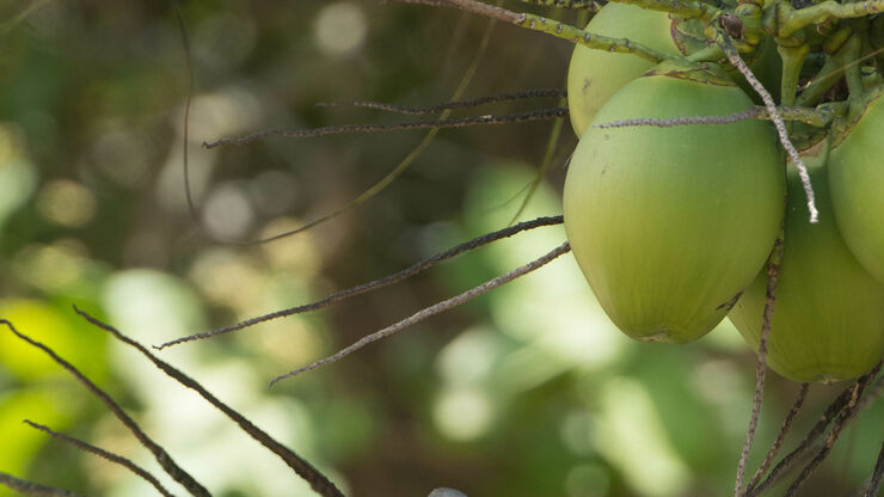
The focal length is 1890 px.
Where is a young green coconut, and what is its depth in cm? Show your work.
Pixel: (673, 203)
Opposite edges: (654, 338), (693, 66)
Size in pixels = √((693 − 654)² + (338 − 66)²) = 275 px
Actual size ≈ 17.0 cm
Distance from the camera = focal length × actual size / size in pixels = 1890 × 17.0 / 275 = 116.8 cm
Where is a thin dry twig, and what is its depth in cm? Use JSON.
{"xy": [742, 455], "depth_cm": 118.1}
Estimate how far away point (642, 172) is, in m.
1.156
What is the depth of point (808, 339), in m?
1.283
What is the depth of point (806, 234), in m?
1.249
